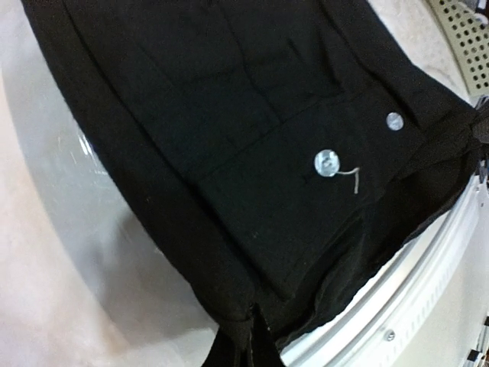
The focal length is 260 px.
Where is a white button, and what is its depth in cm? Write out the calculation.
Pixel: (326, 160)
Endpoints: (327, 150), (327, 177)
Span in the image = 177 - 150 = 27 px
Real span ≈ 1.6 cm
Depth = focal length · real span / span in the image = 260 · 1.6 / 27 = 15.4 cm
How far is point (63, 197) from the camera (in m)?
0.10
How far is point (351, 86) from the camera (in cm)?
16.9
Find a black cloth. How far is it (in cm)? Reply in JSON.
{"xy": [208, 103], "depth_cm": 12.5}
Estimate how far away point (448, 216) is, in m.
0.23
